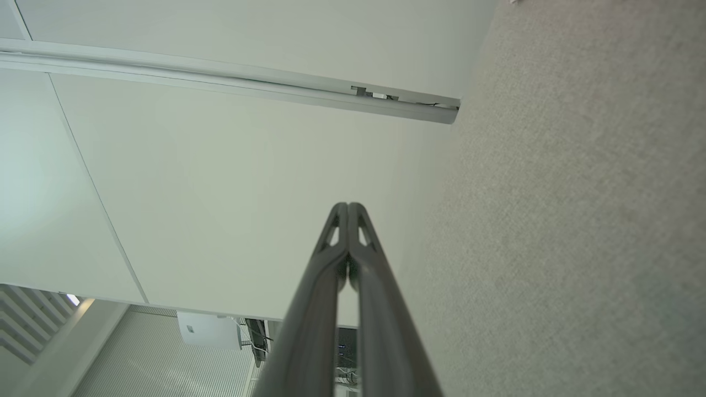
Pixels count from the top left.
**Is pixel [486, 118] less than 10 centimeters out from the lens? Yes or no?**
no

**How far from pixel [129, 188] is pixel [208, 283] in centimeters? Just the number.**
46.0

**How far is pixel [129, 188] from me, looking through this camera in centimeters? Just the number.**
79.5

